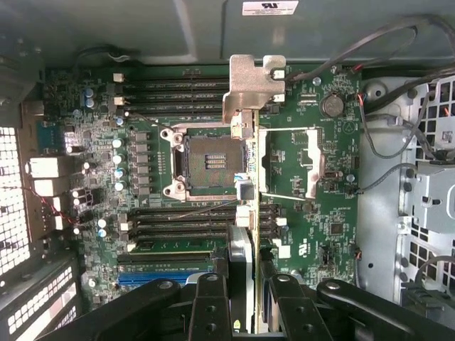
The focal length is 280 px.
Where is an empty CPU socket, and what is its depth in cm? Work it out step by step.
Position in the image: (206, 160)
Opposite edges: (214, 137), (214, 187)
Apparent size = 187 - 137 = 50 px
Physical size: about 4.8 cm
Distance from the camera = focal length * physical size / apparent size = 280 * 4.8 / 50 = 26.9 cm
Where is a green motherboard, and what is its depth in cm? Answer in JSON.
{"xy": [313, 212], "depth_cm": 28.3}
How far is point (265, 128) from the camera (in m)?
0.26
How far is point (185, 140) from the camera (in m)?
0.27
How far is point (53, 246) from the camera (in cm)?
26.4
